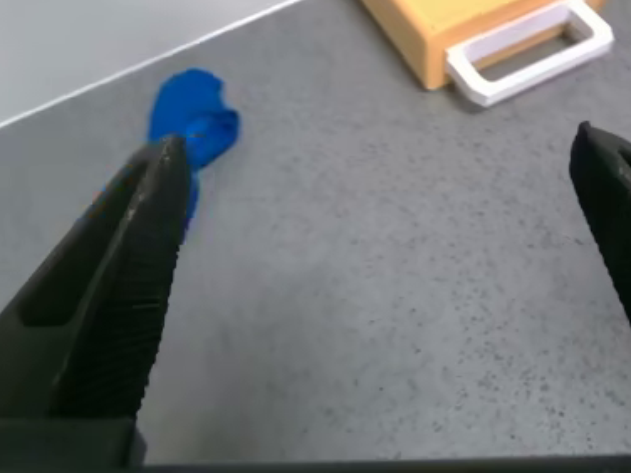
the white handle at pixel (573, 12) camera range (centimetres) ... 51.0
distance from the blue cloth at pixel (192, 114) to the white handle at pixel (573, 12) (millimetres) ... 371
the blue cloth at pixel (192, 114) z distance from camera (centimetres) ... 50.2
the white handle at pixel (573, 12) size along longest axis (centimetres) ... 14.7
